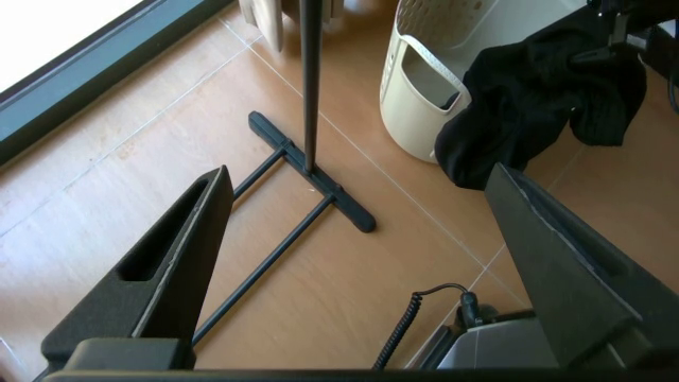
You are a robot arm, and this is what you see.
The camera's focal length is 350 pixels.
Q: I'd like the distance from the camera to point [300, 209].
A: Looks like 0.849 meters.
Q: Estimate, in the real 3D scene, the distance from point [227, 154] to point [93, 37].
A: It comes to 0.441 meters.
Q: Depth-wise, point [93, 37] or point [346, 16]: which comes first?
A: I'd say point [93, 37].
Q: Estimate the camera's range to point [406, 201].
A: Estimated at 0.879 meters.
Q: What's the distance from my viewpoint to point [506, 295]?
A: Maybe 0.831 meters.
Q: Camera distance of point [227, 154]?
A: Depth: 0.871 meters.
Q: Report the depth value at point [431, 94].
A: Point [431, 94] sits about 0.938 meters away.
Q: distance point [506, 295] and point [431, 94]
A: Around 0.546 meters.
